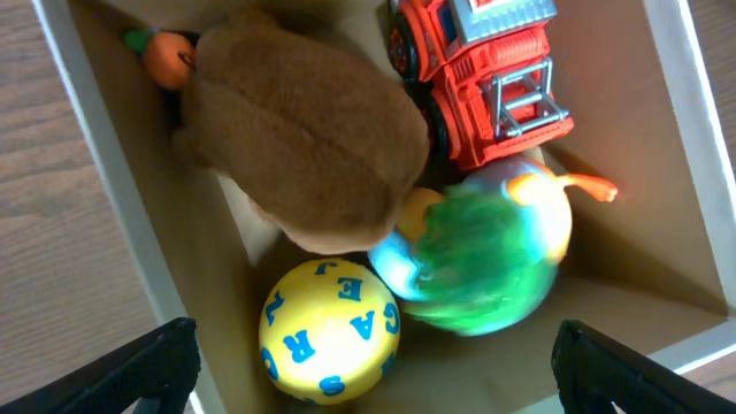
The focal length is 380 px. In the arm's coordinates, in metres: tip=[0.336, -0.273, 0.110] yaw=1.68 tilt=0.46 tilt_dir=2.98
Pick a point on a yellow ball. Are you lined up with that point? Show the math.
Yellow ball: pixel (330, 326)
Where the gripper would land: (350, 287)
Error right in the picture: about -0.008 m
Error up in the picture: about -0.013 m
Picture right, in the arm's axes = (cos(yaw), sin(yaw)) = (cos(1.68), sin(1.68)) = (-0.109, 0.994)
Picture up, in the arm's axes = (-sin(yaw), cos(yaw)) = (-0.994, -0.109)
Move = error right * picture right + error up * picture up = -0.008 * (-0.109, 0.994) + (-0.013) * (-0.994, -0.109) = (0.014, -0.007) m
Goal = tip + move = (0.336, -0.273) + (0.014, -0.007) = (0.350, -0.280) m
Distance to move = sqrt(0.014^2 + (-0.007)^2) = 0.016 m
Lined up (within 0.02 m)? 0.016 < 0.02, so yes
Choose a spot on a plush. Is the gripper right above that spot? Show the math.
Plush: pixel (305, 125)
Where the gripper would land: (350, 287)
Error right in the picture: about -0.018 m
Error up in the picture: about 0.060 m
Picture right, in the arm's axes = (cos(yaw), sin(yaw)) = (cos(1.68), sin(1.68)) = (-0.109, 0.994)
Picture up, in the arm's axes = (-sin(yaw), cos(yaw)) = (-0.994, -0.109)
Move = error right * picture right + error up * picture up = -0.018 * (-0.109, 0.994) + 0.060 * (-0.994, -0.109) = (-0.058, -0.024) m
Goal = tip + move = (0.336, -0.273) + (-0.058, -0.024) = (0.278, -0.297) m
Distance to move = sqrt((-0.058)^2 + (-0.024)^2) = 0.063 m
Lined up (within 0.02 m)? 0.063 >= 0.02, so no
